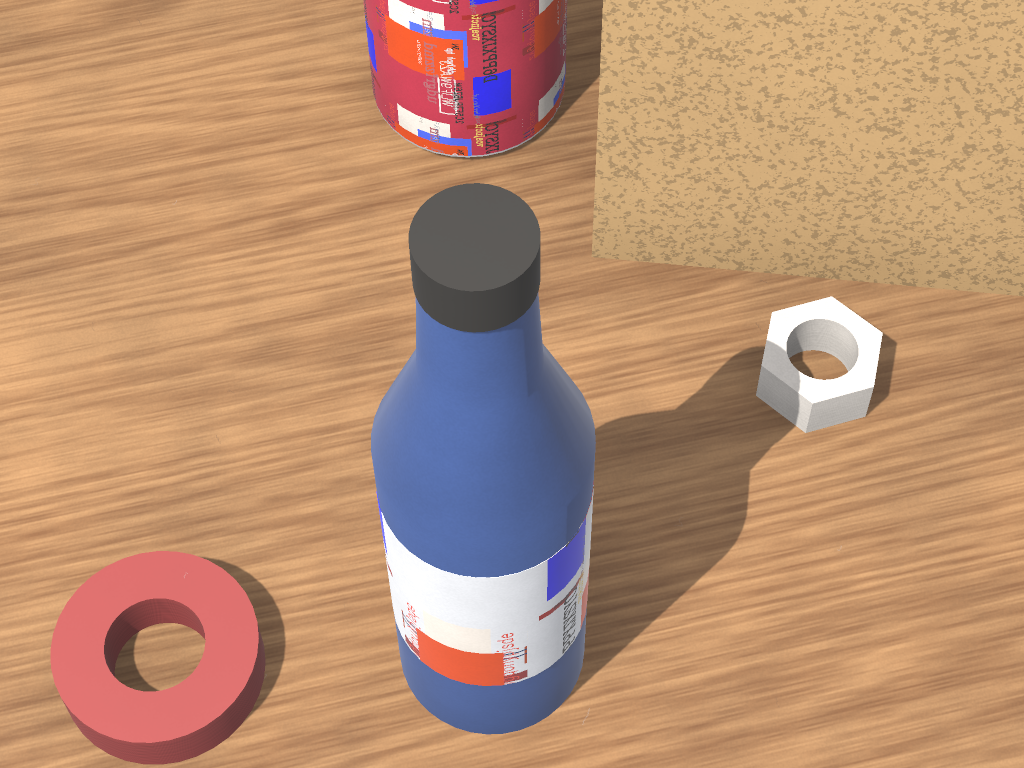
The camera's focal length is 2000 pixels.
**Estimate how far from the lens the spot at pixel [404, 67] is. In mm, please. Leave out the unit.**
717

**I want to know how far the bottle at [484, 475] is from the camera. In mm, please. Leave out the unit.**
505

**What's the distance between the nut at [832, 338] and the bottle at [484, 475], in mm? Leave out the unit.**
233

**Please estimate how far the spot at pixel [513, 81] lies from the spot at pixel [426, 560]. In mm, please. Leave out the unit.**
240

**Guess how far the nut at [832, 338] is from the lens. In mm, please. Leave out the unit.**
700

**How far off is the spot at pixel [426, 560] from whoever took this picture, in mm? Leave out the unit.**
539

